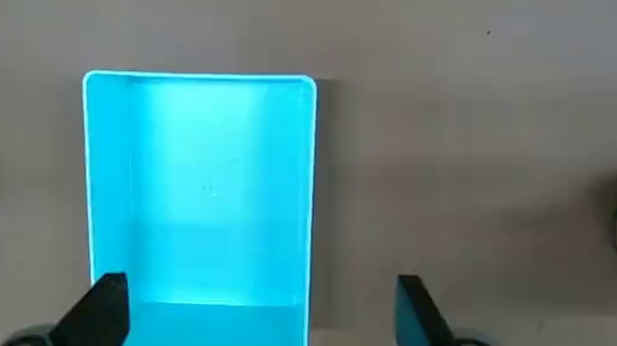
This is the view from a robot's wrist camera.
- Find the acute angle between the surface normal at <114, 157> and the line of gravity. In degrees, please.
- About 85°
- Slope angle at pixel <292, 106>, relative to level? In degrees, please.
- About 2°
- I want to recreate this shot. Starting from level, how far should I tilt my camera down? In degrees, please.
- About 77°
